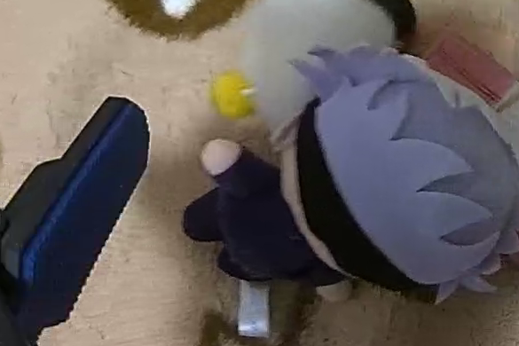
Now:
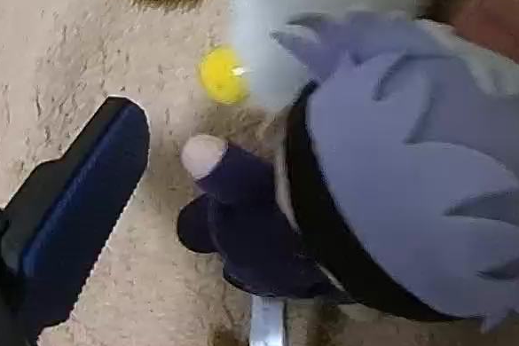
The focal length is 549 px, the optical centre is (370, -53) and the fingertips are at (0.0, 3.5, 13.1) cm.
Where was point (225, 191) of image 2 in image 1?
[236, 185]
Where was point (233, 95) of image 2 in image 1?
[240, 110]
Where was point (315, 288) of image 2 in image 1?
[305, 266]
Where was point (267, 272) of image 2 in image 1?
[265, 253]
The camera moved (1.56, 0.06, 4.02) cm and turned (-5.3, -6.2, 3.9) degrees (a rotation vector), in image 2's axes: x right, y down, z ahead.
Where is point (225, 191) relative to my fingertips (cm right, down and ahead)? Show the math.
Same point in image 1: (236, 185)
Lens distortion: noticeable, but triangulation still works here
With the camera's turn undone = (236, 185) rotated by (5.3, 6.2, -3.9) degrees = (315, 129)
Disparity in x = 315 - 225 = 90 px
Pixels from centre = 315 - 370 = -55 px
Depth = (focal length · move right - pixels from centre · move ahead) / disparity = (549 · 1.56 - (-55) · 4.02) / 90 = (856.44 - (-221.1)) / 90 = 1077.54 / 90 = 12.0 cm
Right of the camera ≈ -3.5 cm
Down from the camera ≈ 5.9 cm
Offset = (right, down, depth) - fingertips = (-3.5, 5.9, 12.0) - (0.0, 3.5, 13.1) = (-3.5, 2.4, -1.1) cm
Between the fingers? no
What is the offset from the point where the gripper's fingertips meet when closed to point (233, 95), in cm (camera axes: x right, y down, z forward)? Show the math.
Same point in image 1: (240, 110)
Lens distortion: noticeable, but triangulation still works here
With the camera's turn undone = (240, 110) rotated by (5.3, 6.2, -3.9) degrees = (313, 60)
Disparity in x = 313 - 233 = 80 px
Pixels from centre = 313 - 370 = -57 px
Depth = (focal length · move right - pixels from centre · move ahead) / disparity = (549 · 1.56 - (-57) · 4.02) / 80 = (856.44 - (-229.14)) / 80 = 1085.58 / 80 = 13.6 cm
Right of the camera ≈ -3.5 cm
Down from the camera ≈ 3.8 cm
Offset = (right, down, depth) - fingertips = (-3.5, 3.8, 13.6) - (0.0, 3.5, 13.1) = (-3.5, 0.3, 0.5) cm
Between the fingers? maybe
